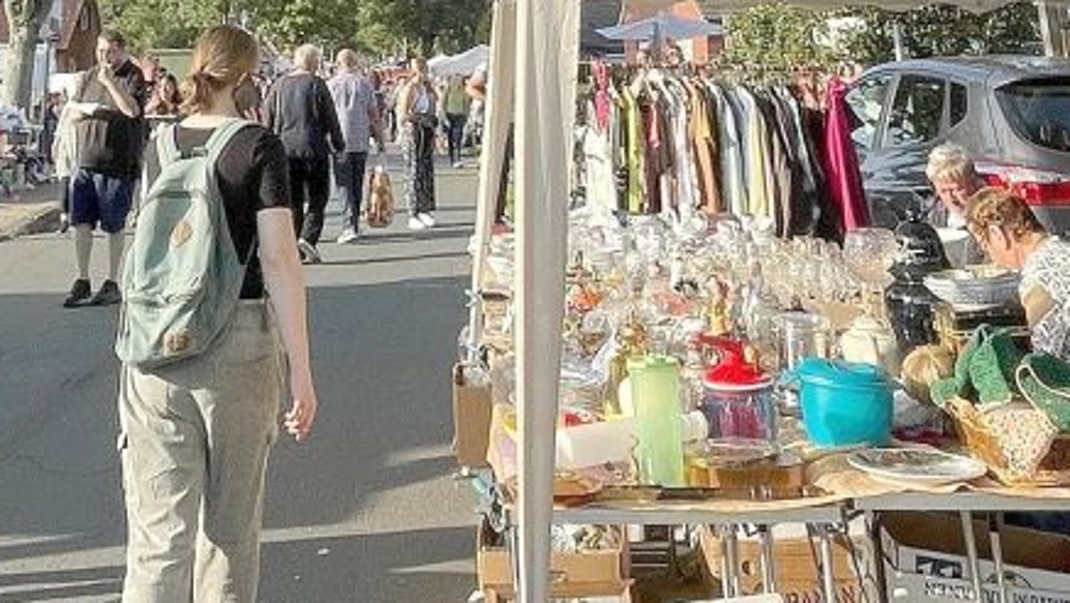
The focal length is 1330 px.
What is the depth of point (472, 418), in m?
4.215
